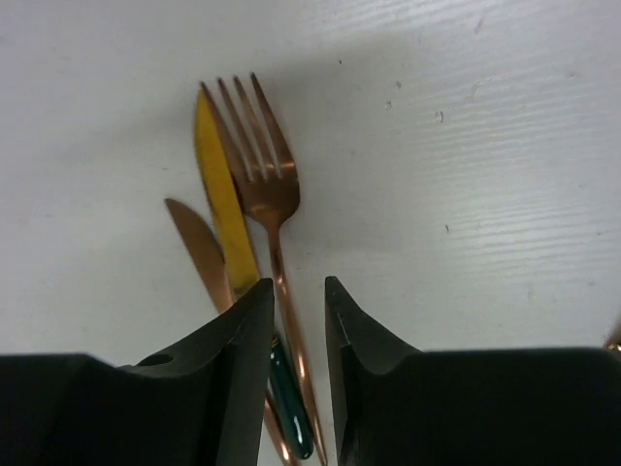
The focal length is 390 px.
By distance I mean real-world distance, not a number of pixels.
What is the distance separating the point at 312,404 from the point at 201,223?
0.112 meters

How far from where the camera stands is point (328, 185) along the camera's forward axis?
0.501 ft

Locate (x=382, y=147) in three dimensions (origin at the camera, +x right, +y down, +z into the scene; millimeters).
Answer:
(26, -33, 143)

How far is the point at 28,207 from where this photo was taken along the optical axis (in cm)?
17.9

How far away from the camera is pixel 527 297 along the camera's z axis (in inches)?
6.35

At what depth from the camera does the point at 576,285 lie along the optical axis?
15.6cm

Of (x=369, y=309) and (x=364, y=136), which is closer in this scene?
(x=364, y=136)

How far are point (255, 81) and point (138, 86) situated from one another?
4.7 centimetres

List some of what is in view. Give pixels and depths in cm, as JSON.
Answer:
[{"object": "gold knife", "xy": [221, 194], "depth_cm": 16.0}, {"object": "copper knife", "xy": [199, 248], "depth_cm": 17.3}, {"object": "copper fork", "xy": [260, 170], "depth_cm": 15.3}]

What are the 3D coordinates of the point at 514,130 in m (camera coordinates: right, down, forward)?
(0.072, -0.037, 0.134)

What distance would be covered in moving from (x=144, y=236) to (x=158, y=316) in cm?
4.5

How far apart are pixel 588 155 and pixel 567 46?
38mm

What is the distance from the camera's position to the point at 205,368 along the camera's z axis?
0.213ft

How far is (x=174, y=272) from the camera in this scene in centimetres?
18.2

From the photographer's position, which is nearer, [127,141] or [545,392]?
[545,392]

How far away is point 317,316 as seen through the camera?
18.1 centimetres

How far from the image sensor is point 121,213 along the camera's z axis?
172 millimetres

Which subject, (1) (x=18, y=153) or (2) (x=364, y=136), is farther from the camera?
(1) (x=18, y=153)
